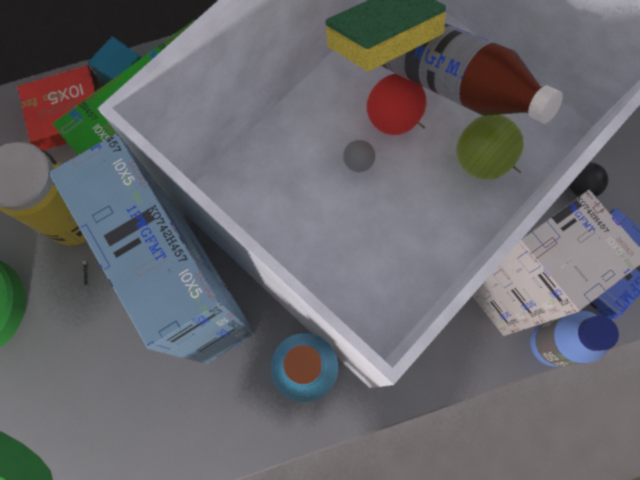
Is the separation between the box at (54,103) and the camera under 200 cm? yes
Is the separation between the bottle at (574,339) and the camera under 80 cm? yes
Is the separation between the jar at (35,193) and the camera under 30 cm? no
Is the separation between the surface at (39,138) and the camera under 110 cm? yes
